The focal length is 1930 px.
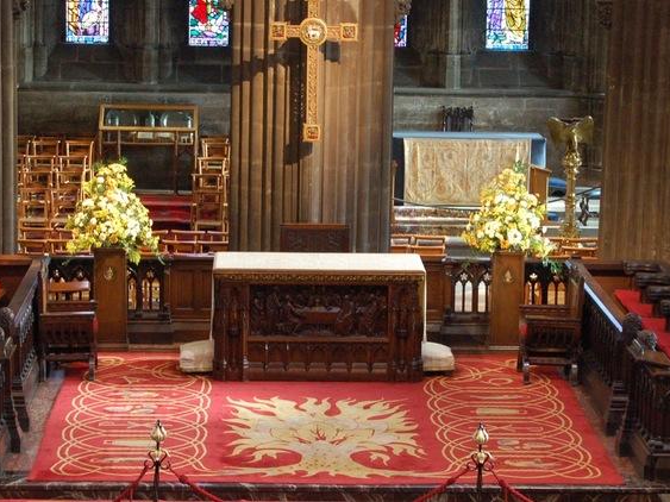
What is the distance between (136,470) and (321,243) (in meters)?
4.73

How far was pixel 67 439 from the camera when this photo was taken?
48.4 ft

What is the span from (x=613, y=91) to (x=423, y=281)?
626 cm

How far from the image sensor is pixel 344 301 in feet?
54.4

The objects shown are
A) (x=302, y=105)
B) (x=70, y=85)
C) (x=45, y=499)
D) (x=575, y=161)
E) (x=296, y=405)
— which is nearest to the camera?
(x=45, y=499)

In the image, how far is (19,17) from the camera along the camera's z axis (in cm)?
3015

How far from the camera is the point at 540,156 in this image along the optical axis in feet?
99.8

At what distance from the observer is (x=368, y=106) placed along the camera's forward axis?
62.0 ft

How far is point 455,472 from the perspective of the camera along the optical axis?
13957 millimetres

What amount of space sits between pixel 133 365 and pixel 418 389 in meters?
2.64

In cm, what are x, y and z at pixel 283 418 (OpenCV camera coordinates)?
(-41, 134, 1544)

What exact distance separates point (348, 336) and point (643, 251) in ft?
18.7

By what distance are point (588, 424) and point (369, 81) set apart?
486cm

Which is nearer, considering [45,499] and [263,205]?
[45,499]

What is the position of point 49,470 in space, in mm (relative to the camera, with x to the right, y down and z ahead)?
(-2052, 1578, 13881)

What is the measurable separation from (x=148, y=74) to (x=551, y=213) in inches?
342

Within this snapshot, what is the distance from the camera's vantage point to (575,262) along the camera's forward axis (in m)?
17.8

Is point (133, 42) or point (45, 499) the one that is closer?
point (45, 499)

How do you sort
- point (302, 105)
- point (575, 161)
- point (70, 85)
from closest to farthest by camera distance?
1. point (302, 105)
2. point (575, 161)
3. point (70, 85)

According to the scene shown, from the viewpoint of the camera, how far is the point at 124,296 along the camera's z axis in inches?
705

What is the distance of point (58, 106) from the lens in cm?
3326

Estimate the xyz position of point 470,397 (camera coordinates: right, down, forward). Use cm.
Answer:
(114, 124, 1627)

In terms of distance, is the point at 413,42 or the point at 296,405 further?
the point at 413,42
